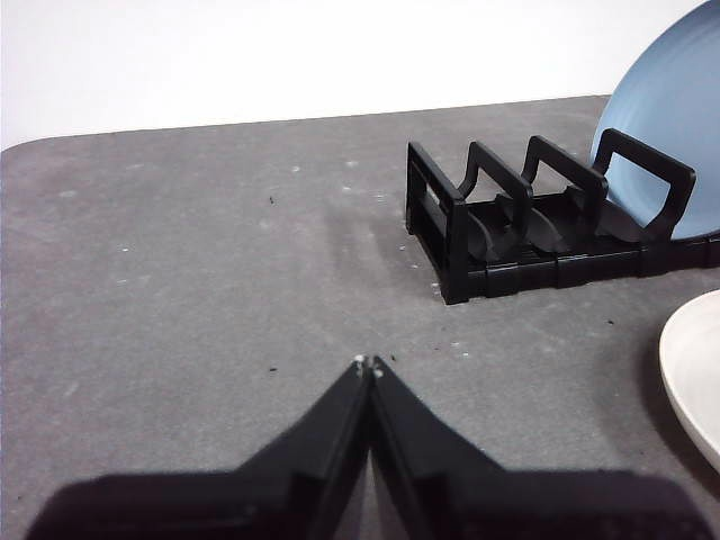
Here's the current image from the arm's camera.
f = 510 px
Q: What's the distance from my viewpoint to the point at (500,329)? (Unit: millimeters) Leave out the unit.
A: 329
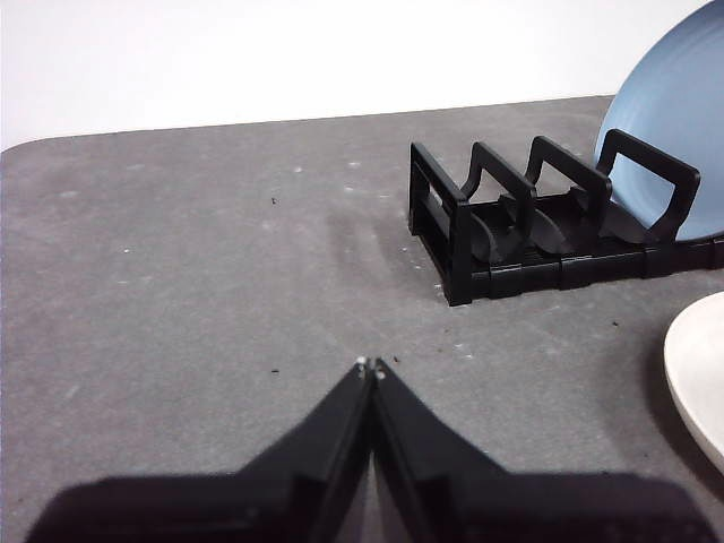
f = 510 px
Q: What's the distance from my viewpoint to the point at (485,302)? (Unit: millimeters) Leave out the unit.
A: 356
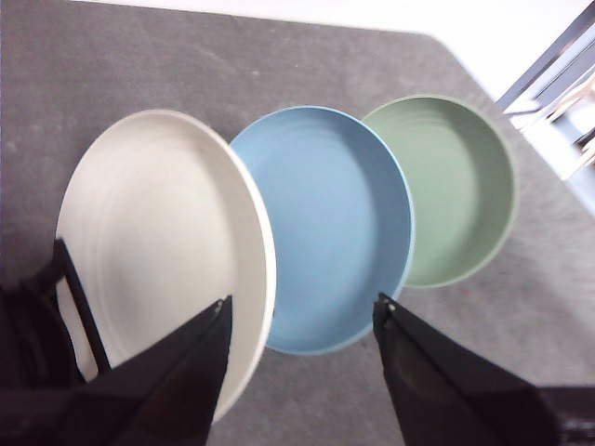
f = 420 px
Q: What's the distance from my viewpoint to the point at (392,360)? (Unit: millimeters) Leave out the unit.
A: 115
